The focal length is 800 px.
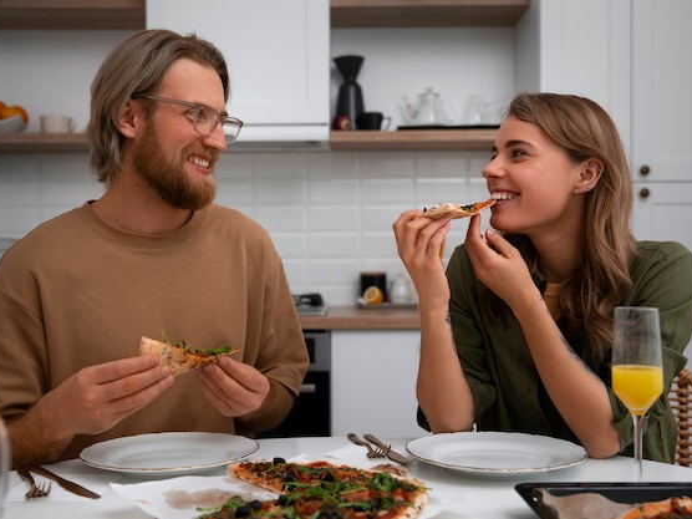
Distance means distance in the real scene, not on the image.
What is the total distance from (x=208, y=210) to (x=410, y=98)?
6.87 ft

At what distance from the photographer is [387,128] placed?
12.6 ft

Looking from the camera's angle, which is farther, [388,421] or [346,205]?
[346,205]

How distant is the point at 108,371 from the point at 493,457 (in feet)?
2.24

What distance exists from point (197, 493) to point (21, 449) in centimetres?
52

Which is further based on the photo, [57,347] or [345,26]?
[345,26]

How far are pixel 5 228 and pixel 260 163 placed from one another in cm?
128

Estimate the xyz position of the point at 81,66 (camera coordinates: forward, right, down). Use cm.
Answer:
(388, -129, -94)

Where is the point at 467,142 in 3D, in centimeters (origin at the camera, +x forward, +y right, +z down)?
(363, 55, -53)

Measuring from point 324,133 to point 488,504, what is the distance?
251cm

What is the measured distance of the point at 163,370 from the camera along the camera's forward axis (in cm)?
134

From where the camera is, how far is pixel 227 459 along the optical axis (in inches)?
53.2

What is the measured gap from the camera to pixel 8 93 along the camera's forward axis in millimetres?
3886

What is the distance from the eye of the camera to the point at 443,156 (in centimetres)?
391

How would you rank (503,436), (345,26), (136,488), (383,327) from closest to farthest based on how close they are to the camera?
(136,488)
(503,436)
(383,327)
(345,26)

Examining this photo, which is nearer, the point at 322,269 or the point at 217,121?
the point at 217,121

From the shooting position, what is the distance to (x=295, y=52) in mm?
3483

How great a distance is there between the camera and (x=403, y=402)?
128 inches

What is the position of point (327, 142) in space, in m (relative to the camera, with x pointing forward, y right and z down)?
(3.62, -0.08, -0.53)

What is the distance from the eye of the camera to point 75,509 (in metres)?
1.16

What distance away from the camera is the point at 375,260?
12.9 ft

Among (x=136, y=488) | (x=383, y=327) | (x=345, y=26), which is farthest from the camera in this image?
(x=345, y=26)

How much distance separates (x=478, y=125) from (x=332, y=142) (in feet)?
2.15
